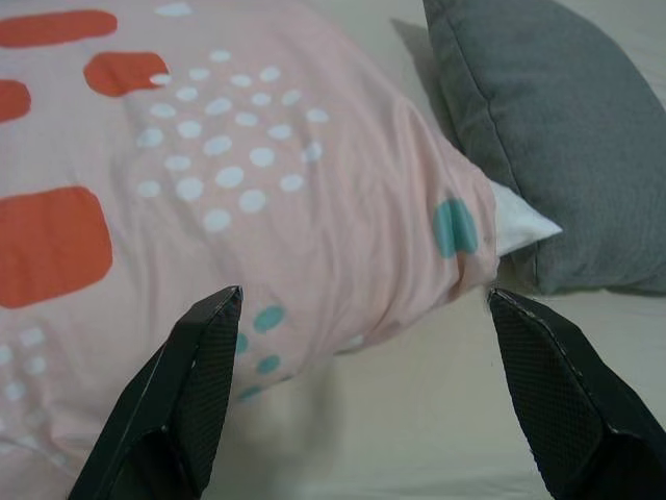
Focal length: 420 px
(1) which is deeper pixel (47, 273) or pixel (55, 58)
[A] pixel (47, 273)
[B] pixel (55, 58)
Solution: B
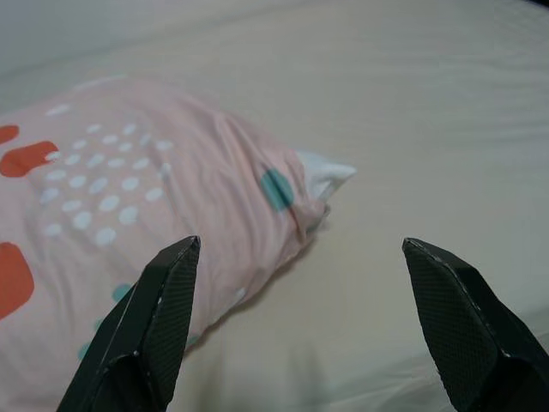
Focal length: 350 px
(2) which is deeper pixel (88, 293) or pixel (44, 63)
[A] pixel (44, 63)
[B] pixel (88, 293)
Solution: A
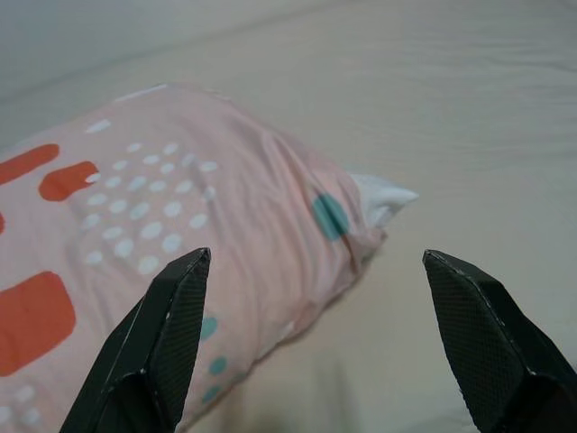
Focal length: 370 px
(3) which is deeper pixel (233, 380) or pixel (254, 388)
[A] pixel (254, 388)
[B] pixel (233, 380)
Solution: A
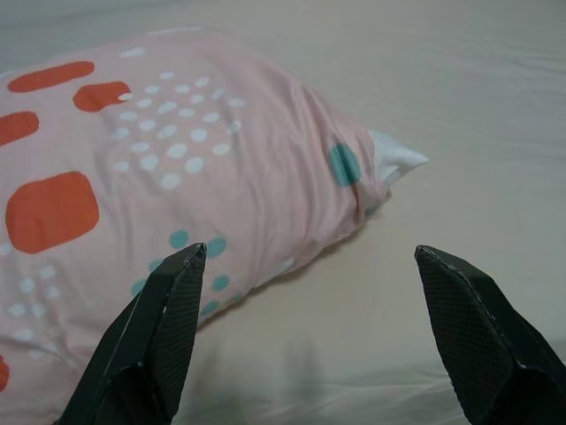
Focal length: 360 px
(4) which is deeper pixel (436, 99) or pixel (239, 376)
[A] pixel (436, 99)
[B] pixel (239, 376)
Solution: A
